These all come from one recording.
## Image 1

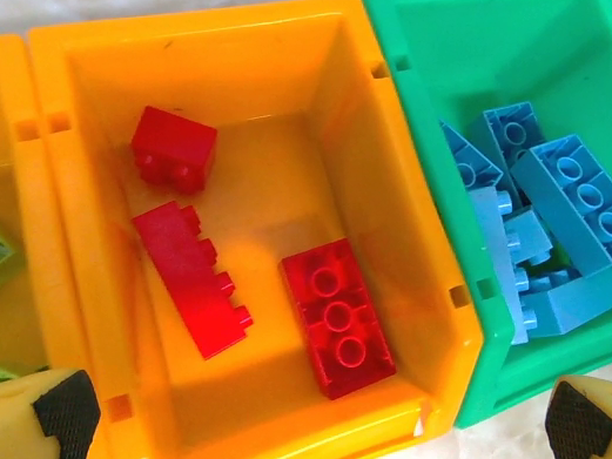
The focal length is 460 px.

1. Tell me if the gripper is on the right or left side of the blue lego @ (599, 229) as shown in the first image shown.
left
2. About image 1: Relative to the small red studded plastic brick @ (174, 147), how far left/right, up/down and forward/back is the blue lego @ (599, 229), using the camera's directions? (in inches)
right by 7.4; down by 1.4; forward by 0.5
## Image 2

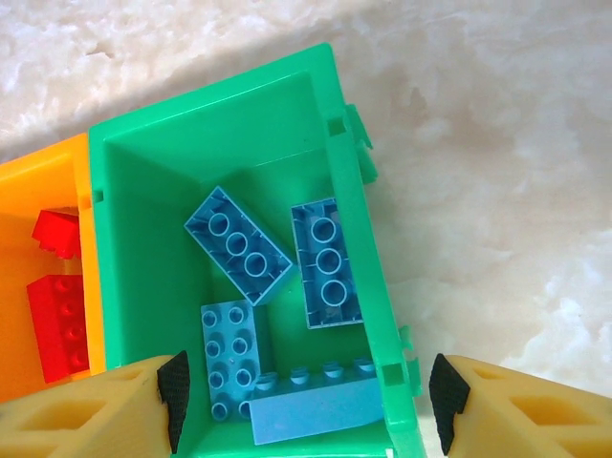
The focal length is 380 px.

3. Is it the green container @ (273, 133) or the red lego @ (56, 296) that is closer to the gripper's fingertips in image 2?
green container
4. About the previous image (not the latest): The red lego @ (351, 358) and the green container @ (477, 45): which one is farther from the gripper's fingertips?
green container
